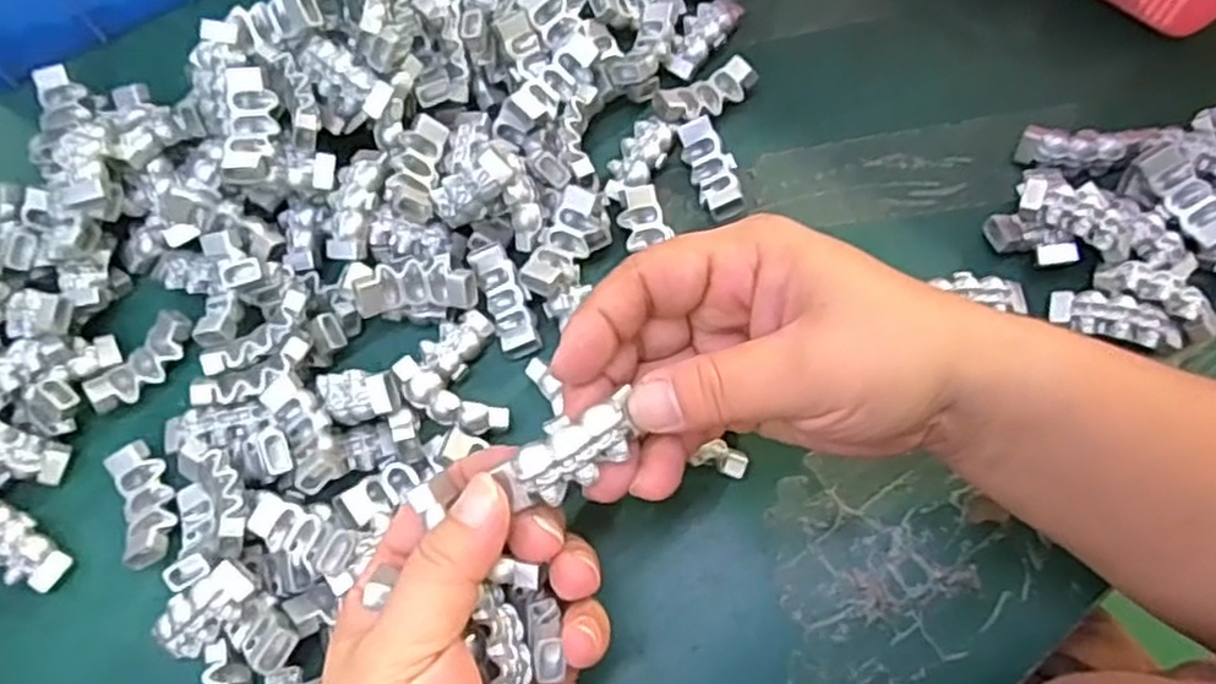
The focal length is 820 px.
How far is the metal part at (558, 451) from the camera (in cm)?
23.7
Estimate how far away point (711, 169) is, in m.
0.35
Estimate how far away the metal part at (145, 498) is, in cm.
31.3
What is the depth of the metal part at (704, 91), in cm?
36.8
